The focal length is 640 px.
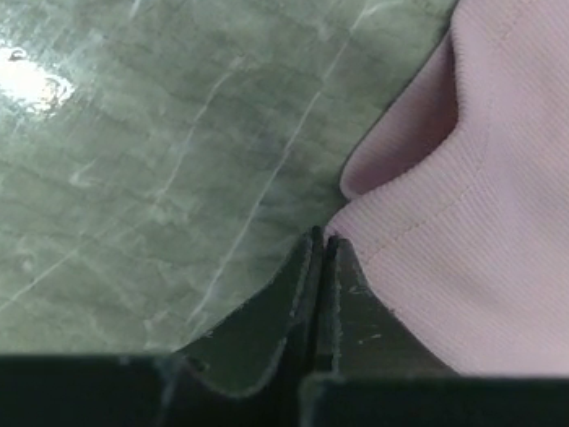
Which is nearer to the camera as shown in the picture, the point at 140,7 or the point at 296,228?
the point at 140,7

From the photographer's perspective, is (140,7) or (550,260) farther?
(550,260)

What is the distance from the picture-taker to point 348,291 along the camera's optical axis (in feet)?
0.35

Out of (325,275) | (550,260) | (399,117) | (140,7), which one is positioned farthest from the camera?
(550,260)

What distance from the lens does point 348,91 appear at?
157mm

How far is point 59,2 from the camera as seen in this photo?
0.14 m

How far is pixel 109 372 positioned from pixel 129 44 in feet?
0.40

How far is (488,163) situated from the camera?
0.17 m

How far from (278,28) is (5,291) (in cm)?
9.2

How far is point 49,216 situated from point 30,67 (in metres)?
0.04

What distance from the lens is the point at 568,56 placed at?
161 millimetres

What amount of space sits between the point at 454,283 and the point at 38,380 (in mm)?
156

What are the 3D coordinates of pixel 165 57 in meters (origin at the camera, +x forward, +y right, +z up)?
(0.146, -0.027, 0.036)

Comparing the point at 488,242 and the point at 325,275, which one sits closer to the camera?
the point at 325,275

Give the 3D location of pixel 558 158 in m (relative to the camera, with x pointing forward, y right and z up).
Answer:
(0.172, 0.077, 0.015)

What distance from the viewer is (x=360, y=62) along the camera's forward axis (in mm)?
155

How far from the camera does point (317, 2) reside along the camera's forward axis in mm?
147

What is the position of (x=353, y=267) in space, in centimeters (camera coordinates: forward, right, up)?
(12.3, 1.3, -1.0)

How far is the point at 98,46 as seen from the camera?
0.469 feet

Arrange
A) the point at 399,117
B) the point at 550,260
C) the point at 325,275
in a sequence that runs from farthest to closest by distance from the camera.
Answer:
the point at 550,260 > the point at 399,117 > the point at 325,275

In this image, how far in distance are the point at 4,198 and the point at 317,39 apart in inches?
3.21

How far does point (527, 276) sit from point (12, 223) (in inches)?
5.46

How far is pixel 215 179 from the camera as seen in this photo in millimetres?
161
